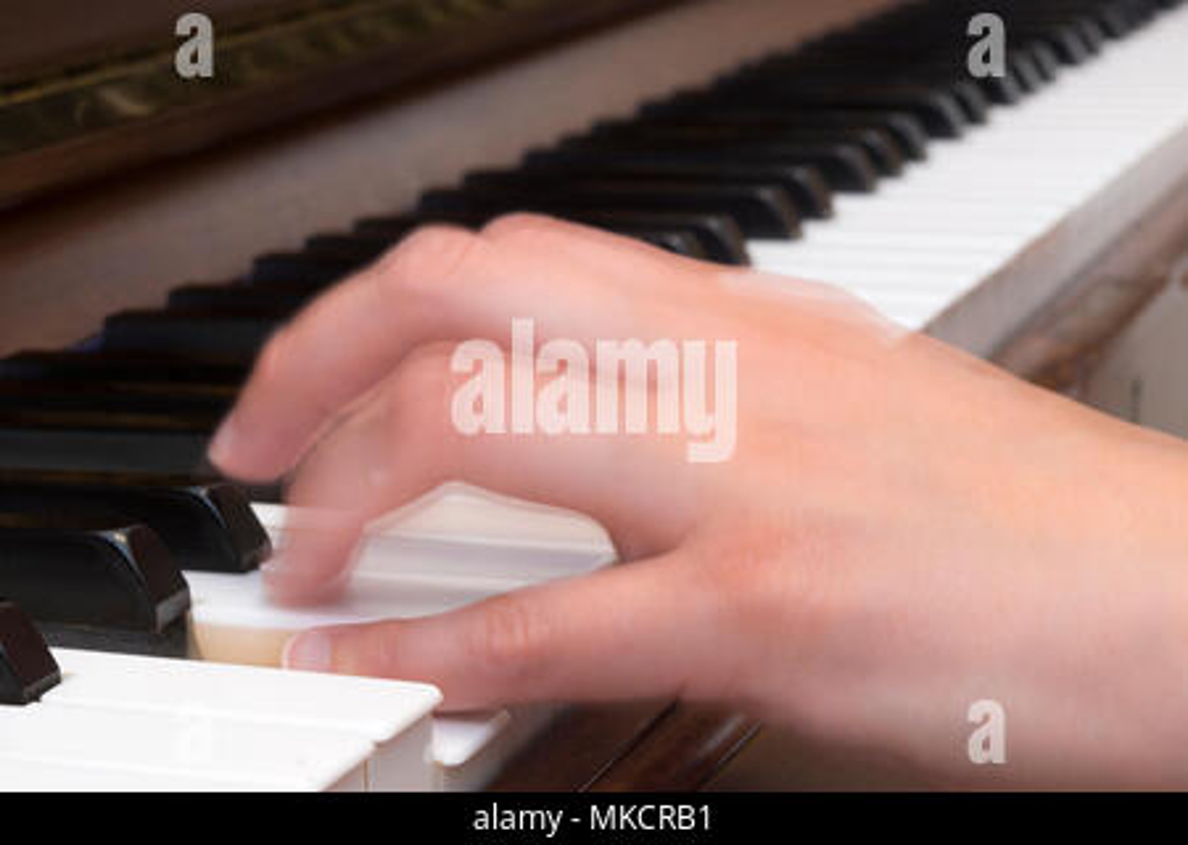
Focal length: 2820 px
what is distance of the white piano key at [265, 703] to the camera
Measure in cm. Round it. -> approx. 35 centimetres
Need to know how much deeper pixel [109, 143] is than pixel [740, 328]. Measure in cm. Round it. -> approx. 11 centimetres
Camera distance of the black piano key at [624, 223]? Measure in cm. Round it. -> approx. 58 centimetres
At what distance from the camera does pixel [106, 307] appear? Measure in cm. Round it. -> approx. 52 centimetres
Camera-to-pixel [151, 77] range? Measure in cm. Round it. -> approx. 52 centimetres
